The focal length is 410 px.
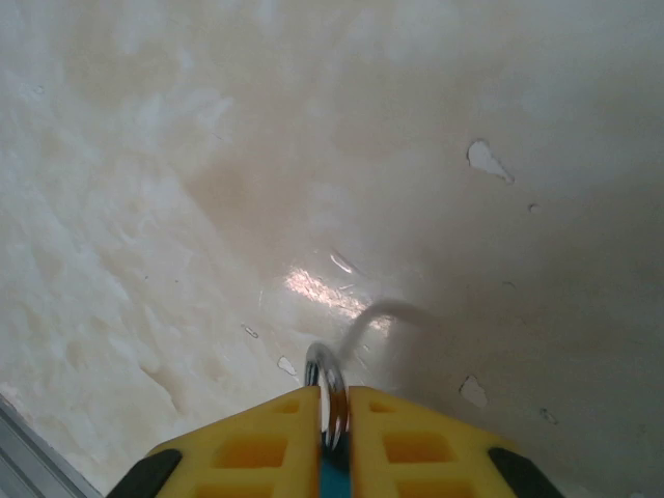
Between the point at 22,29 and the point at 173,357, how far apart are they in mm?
149

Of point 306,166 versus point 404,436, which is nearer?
point 404,436

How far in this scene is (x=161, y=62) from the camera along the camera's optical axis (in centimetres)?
13.1

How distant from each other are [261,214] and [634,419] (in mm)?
101

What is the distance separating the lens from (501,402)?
94 mm

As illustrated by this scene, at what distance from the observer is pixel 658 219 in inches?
2.96

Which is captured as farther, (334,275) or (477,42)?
(334,275)

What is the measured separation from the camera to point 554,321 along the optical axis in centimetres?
8.6

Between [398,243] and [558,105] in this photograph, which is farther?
[398,243]

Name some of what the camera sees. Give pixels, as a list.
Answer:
- padlock [332, 403]

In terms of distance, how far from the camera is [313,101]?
10.6 centimetres

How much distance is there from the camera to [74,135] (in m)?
0.160

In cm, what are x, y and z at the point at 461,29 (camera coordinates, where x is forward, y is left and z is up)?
(8.7, -2.8, 4.8)

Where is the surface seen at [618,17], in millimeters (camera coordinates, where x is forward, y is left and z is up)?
(74, -52, 43)

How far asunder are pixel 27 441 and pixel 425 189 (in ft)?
0.859

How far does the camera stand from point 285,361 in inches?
4.88

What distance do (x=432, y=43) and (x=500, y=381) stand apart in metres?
0.078

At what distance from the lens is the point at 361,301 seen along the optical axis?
108 mm
